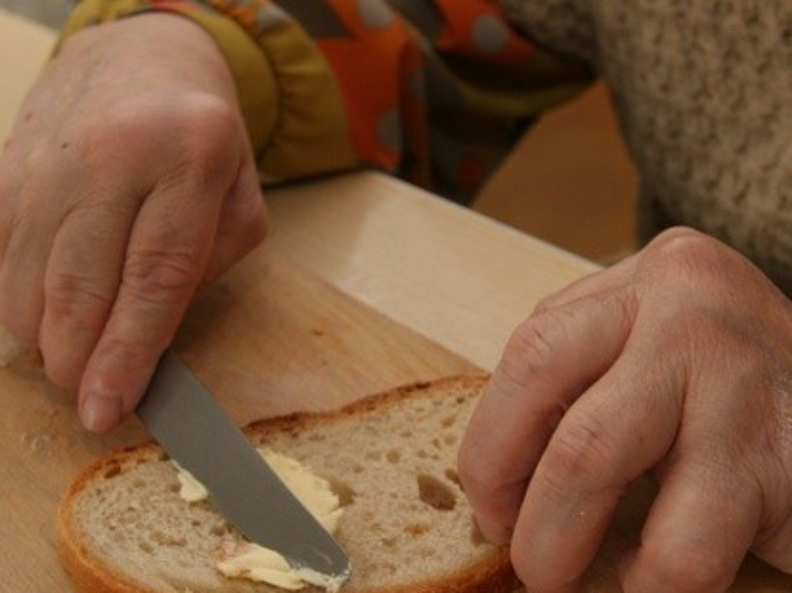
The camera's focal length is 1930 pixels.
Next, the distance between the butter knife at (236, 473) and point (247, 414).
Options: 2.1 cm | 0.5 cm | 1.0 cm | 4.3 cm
4.3 cm
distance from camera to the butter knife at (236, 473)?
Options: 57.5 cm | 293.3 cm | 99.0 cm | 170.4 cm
57.5 cm
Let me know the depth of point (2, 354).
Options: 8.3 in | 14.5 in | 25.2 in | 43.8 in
25.2 in
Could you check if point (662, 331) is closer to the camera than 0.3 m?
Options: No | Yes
No
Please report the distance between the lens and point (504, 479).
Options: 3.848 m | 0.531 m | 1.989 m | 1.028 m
0.531 m
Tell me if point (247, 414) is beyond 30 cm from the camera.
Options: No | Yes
Yes
